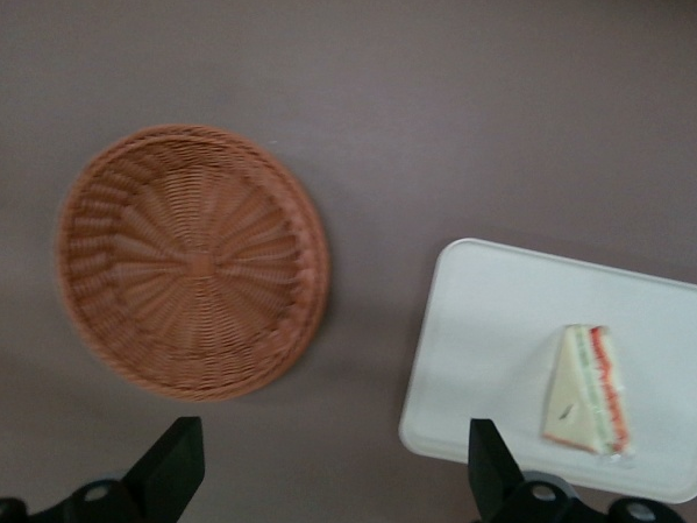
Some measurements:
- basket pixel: (189, 261)
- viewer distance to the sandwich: 477mm
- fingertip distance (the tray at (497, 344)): 402mm
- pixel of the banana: not found
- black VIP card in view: no
